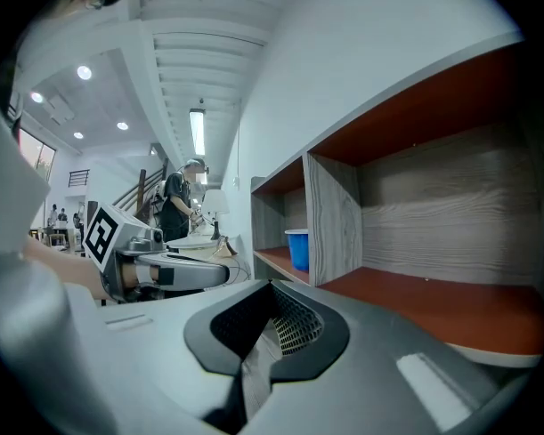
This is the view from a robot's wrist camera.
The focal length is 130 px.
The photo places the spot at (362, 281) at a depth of 17.3 centimeters.
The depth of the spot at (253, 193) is 46.4 centimeters.
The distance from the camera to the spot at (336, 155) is 19.5 centimeters.
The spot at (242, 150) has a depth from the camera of 126.2 centimeters.
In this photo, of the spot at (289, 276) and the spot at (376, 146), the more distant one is the spot at (289, 276).
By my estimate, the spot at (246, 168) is 112.6 centimeters from the camera.
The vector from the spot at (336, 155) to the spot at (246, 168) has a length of 104.0 centimeters.
